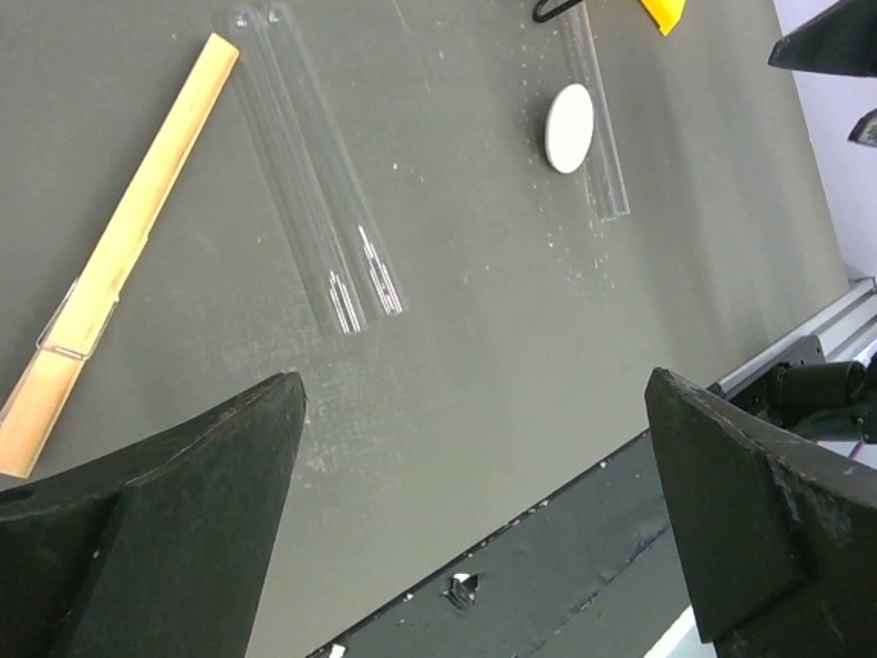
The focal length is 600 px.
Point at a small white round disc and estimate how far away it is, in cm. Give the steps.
Position in the image: (571, 112)
Edges: (569, 86), (569, 172)
Size in pixels = 172 - 86 = 86 px
Real size ~ 5.1 cm
Depth = focal length * real size / size in pixels = 600 * 5.1 / 86 = 35.6 cm
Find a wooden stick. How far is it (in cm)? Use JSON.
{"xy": [13, 444], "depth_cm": 17.6}
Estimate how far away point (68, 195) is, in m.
0.208
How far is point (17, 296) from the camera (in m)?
0.195
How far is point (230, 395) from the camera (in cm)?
23.3
